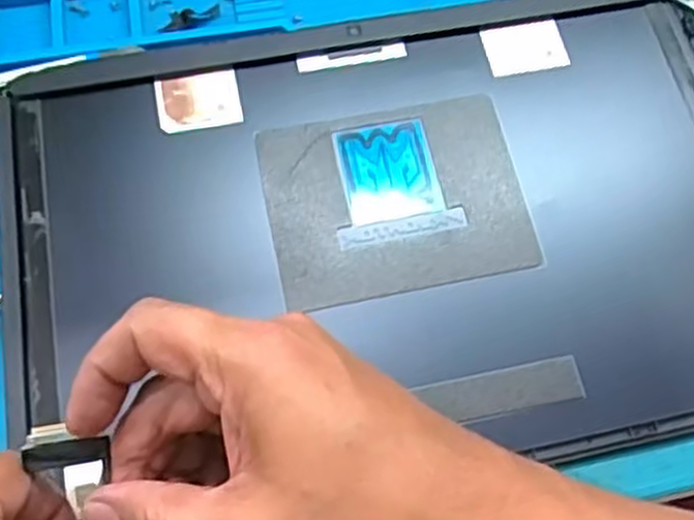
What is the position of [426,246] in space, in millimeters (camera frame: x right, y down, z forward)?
(38, -6, 367)

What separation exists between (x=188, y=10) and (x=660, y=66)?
0.847 ft

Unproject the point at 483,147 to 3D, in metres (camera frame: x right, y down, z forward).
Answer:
(0.068, -0.056, 0.388)

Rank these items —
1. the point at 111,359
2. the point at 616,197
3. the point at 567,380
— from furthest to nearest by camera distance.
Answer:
1. the point at 616,197
2. the point at 567,380
3. the point at 111,359

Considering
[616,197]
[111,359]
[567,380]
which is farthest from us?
[616,197]

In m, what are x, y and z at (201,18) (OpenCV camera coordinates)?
(-0.079, -0.133, 0.431)

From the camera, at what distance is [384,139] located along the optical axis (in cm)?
39.0

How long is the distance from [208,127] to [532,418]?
0.209 meters

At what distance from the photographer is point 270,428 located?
242mm

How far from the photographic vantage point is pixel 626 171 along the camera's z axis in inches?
15.28

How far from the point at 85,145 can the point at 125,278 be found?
0.073 meters

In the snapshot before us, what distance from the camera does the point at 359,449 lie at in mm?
239

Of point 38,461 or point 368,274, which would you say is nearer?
point 38,461

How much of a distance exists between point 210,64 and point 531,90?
167 mm

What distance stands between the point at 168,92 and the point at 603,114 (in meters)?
0.224

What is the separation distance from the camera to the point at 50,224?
0.371m

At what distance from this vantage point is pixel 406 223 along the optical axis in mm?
371

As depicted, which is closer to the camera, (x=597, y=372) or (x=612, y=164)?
(x=597, y=372)

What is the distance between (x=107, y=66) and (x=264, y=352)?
22.2cm

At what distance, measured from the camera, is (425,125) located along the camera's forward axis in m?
0.392

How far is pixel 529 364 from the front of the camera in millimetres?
346

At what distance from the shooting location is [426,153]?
386mm

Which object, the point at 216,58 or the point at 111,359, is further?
the point at 216,58
